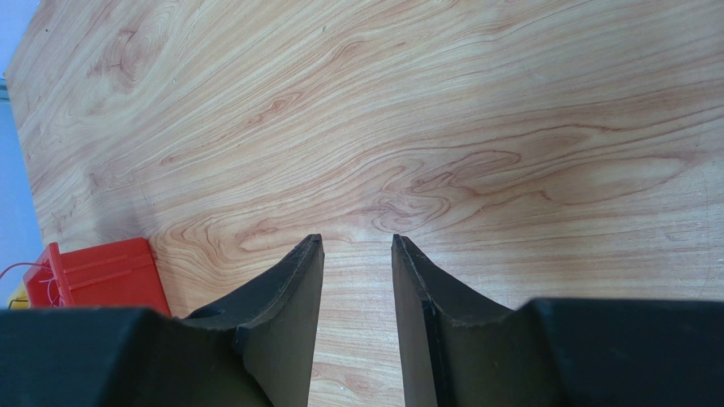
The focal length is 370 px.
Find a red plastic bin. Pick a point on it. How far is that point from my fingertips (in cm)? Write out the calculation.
Where the fingertips would meet: at (355, 244), depth ≈ 14.9 cm
Red plastic bin: at (102, 276), depth ≈ 32.5 cm
Ahead = object depth - fingertip depth = 32.5 - 14.9 = 17.6 cm
Right of the fingertips ≈ -22.9 cm
Down from the fingertips ≈ 4.9 cm
Distance = √(ahead² + right² + down²) = √(17.6² + (-22.9)² + 4.9²) = 29.3 cm
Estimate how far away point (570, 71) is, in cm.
13.6
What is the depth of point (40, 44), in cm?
48.3
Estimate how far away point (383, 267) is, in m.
0.20
